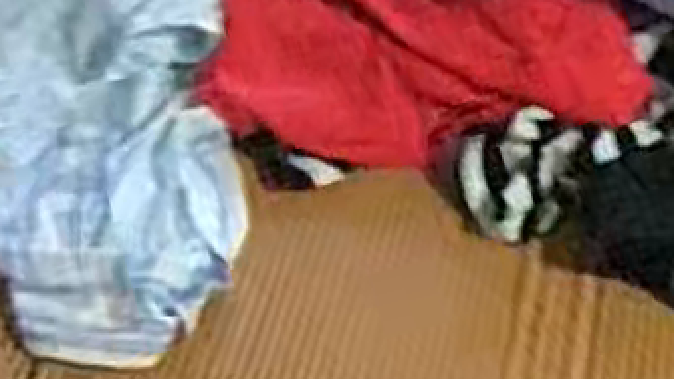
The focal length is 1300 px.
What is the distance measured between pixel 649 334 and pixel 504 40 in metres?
0.20

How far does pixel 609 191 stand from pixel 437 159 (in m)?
0.11

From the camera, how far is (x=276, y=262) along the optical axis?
782mm

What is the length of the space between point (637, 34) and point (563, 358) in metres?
0.21

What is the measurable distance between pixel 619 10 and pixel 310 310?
269 millimetres

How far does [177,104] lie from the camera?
2.749 feet

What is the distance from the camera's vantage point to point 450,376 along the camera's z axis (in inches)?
28.92

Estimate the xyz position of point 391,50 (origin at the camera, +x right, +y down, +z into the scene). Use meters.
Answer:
(0.035, -0.090, 0.843)

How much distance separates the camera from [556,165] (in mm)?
800

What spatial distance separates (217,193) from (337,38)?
13.3 centimetres

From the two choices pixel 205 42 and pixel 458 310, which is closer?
pixel 458 310

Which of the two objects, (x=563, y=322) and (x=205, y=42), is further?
(x=205, y=42)

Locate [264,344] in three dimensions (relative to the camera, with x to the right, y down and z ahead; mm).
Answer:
(-42, 89, 748)

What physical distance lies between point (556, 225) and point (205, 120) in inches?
9.11

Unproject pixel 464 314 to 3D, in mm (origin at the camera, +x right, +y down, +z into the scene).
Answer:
(75, 73, 759)

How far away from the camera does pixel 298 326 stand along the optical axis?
756 millimetres

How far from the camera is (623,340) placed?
756 millimetres

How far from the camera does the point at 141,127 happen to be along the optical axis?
0.83 meters

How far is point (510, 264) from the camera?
0.78 metres

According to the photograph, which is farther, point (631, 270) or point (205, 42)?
point (205, 42)

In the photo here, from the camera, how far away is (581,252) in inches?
30.77
